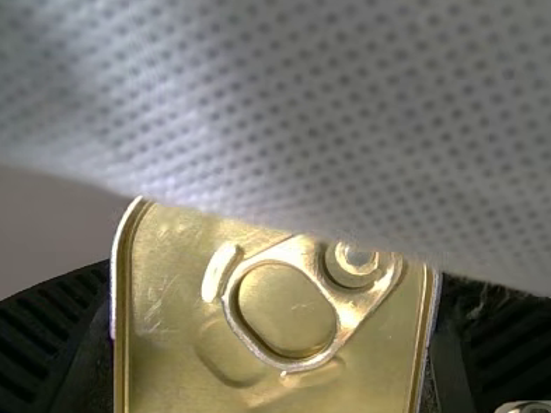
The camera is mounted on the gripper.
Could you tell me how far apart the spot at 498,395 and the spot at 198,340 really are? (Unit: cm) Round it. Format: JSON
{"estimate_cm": 5}
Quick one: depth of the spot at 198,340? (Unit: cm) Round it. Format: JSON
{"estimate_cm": 10}
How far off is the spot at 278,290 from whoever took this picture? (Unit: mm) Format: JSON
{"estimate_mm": 94}
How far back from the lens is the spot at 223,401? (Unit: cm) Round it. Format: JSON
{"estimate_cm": 10}
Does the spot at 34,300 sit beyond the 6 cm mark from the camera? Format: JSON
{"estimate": true}
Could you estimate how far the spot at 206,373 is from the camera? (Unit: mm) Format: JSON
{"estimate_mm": 96}
